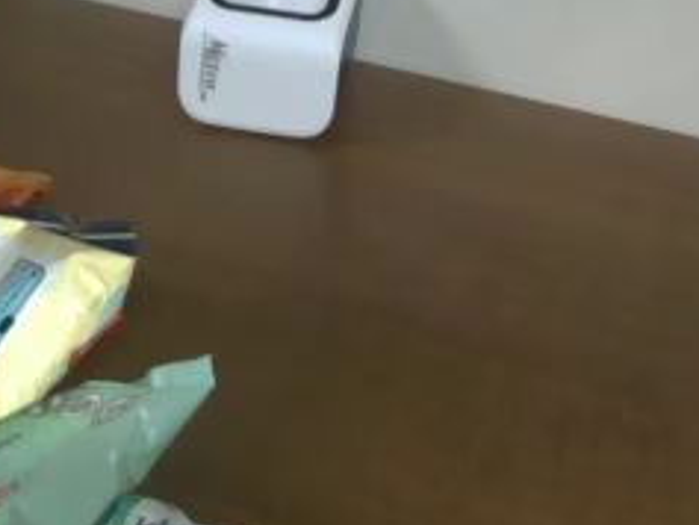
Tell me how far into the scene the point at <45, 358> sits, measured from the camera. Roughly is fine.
Around 32 cm.

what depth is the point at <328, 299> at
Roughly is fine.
Around 43 cm.

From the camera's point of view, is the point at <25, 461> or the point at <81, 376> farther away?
The point at <81, 376> is further.

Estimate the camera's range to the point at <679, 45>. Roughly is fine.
Depth: 58 cm.

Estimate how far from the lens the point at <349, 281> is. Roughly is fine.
Its depth is about 44 cm.

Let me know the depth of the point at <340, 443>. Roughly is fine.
Its depth is about 35 cm.

